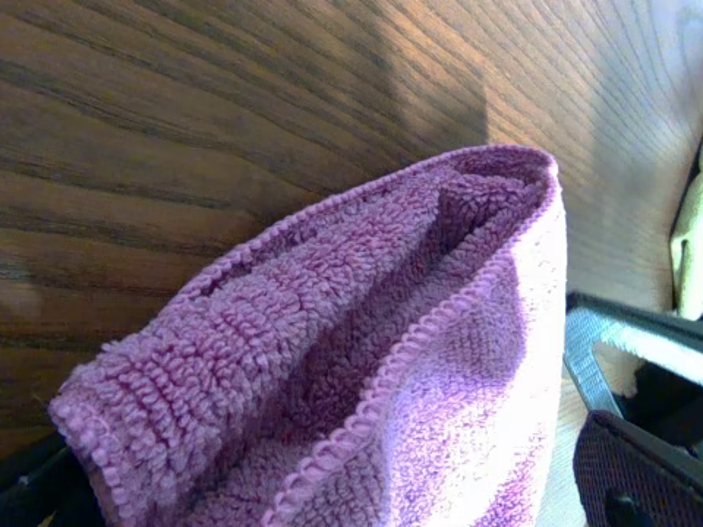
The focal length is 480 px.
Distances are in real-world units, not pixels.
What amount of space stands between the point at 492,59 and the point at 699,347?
0.391ft

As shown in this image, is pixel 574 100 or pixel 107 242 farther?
pixel 574 100

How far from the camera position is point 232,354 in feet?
0.270

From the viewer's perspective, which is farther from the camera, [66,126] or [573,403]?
[573,403]

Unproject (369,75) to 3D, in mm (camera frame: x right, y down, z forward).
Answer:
(5, -50, 126)

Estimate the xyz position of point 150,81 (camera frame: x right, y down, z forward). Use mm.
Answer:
(-37, -34, 87)

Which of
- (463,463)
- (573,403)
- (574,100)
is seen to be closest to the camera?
(463,463)

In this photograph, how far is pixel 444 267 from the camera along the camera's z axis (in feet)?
0.396

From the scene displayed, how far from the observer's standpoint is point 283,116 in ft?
0.359

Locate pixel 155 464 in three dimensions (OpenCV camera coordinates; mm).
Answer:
(-29, 30, 70)

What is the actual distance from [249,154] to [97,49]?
3.5 centimetres

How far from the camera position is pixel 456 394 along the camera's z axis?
10.0 centimetres

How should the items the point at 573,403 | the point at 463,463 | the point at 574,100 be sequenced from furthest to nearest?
the point at 573,403 → the point at 574,100 → the point at 463,463

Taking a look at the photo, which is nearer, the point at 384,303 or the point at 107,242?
the point at 107,242

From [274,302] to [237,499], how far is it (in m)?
0.035

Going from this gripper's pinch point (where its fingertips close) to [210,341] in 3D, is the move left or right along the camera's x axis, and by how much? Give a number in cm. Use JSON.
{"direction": "left", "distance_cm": 2.3}

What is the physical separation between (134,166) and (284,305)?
1.52 inches

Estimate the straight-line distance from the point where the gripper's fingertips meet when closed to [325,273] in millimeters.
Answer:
33

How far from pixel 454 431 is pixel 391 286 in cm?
3.5

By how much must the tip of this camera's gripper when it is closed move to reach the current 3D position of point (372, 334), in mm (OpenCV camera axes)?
(6, -18, 12)

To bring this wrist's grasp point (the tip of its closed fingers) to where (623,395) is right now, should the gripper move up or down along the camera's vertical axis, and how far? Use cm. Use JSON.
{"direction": "down", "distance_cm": 1.9}

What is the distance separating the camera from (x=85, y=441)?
0.067m

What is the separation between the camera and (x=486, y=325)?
102 mm

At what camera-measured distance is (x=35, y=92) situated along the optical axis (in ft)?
0.248

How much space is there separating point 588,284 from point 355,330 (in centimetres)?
23.3

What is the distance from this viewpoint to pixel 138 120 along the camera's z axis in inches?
3.44

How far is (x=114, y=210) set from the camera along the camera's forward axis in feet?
0.288
